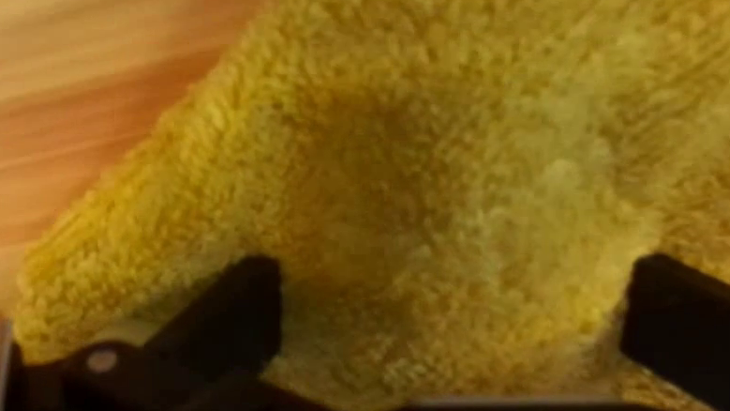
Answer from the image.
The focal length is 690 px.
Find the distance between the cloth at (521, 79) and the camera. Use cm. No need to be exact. 12 centimetres
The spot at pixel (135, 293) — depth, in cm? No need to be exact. 13 centimetres
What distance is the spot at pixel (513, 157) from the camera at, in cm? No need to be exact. 13 centimetres
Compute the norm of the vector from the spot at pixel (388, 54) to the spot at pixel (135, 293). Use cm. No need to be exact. 7 centimetres
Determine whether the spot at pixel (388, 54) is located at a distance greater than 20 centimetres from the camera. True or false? false
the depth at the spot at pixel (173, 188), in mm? 125 millimetres
